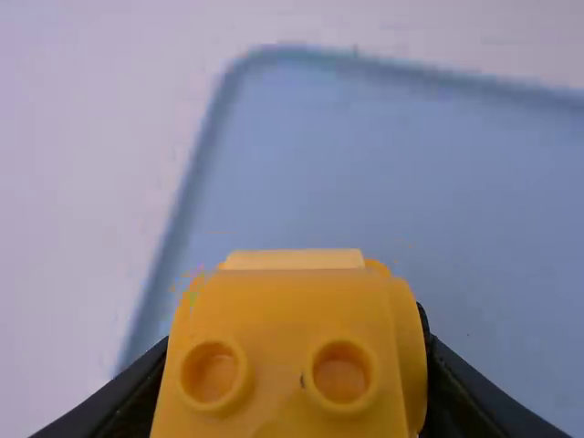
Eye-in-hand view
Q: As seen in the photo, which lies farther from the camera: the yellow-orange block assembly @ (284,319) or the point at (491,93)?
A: the point at (491,93)
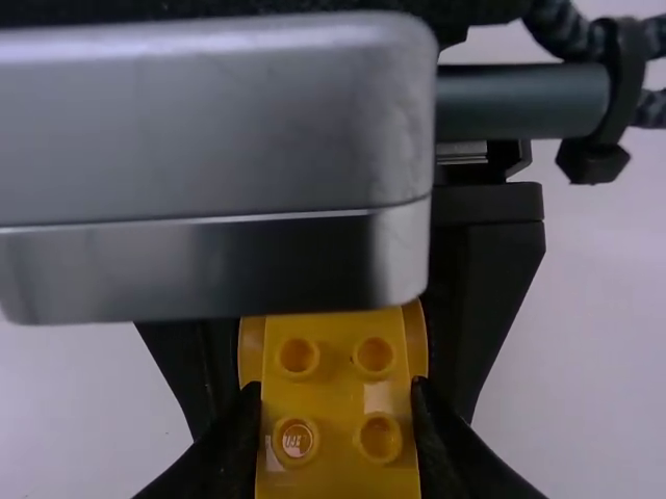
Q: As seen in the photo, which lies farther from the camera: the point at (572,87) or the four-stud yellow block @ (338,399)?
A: the four-stud yellow block @ (338,399)
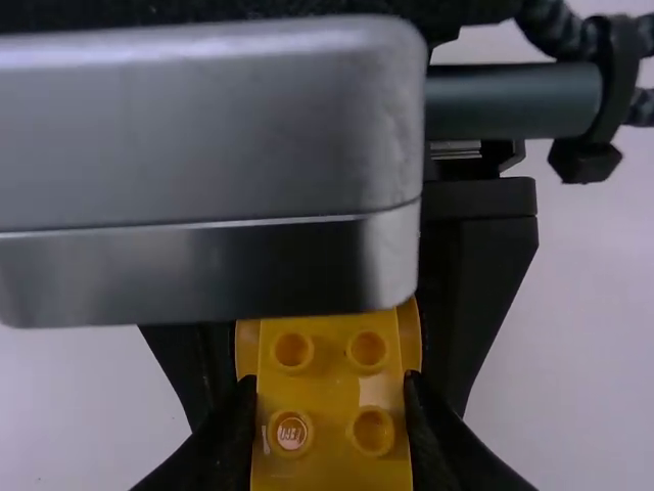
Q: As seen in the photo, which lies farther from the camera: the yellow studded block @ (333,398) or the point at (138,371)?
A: the point at (138,371)
